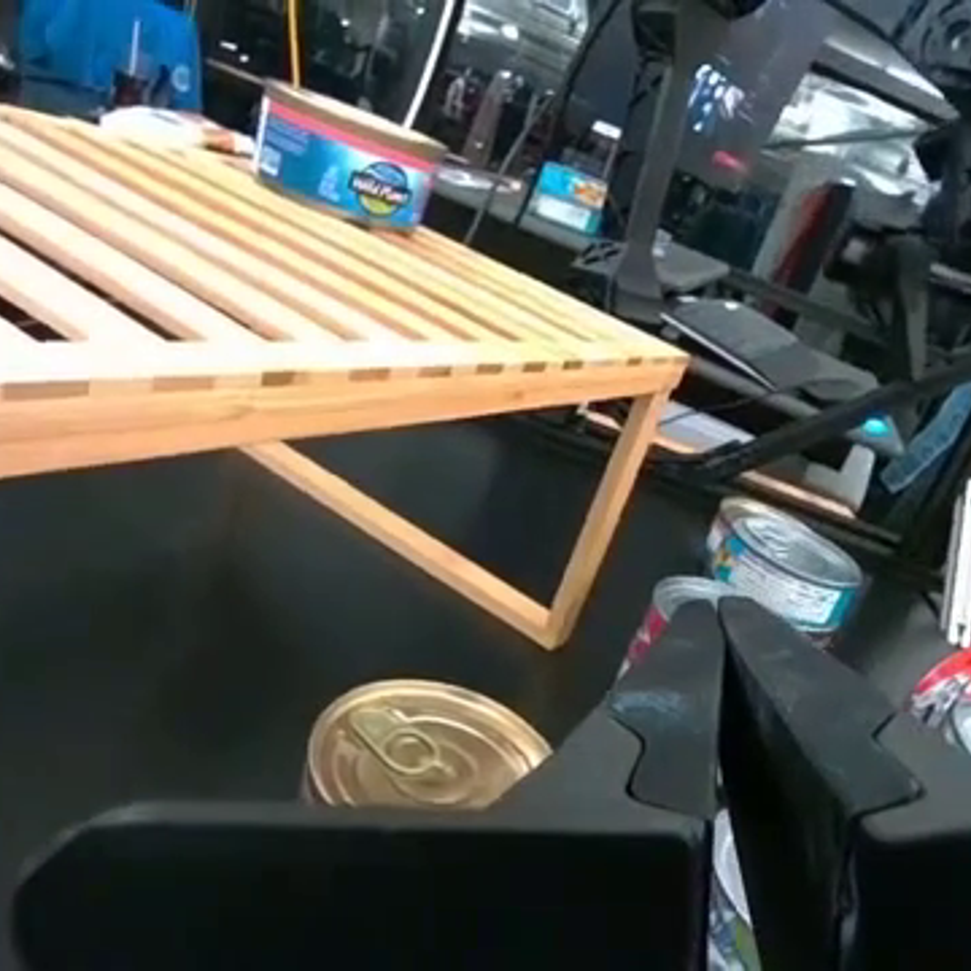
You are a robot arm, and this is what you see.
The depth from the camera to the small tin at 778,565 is 484 mm.
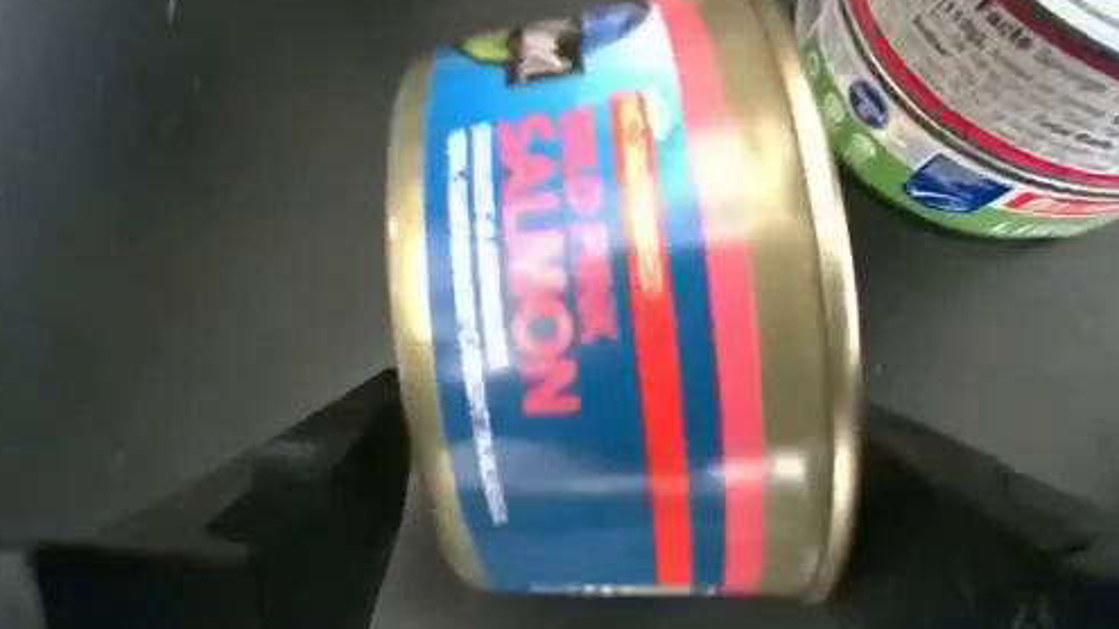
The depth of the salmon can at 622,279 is 70 mm.
